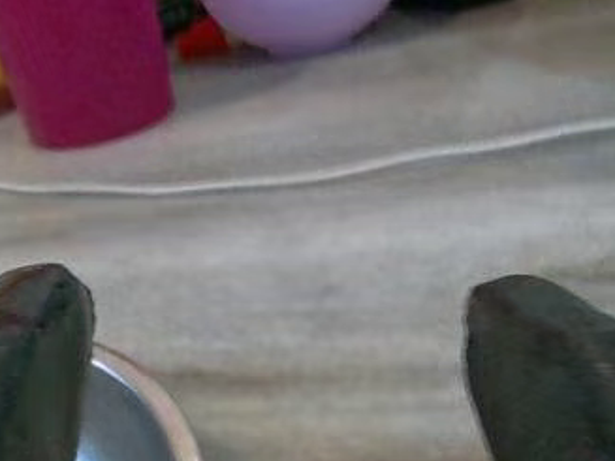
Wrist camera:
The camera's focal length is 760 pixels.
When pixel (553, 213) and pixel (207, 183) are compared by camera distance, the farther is pixel (207, 183).
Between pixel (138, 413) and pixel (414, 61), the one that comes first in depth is pixel (138, 413).
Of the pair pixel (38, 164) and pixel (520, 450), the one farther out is pixel (38, 164).
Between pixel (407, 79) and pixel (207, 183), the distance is 126 millimeters.
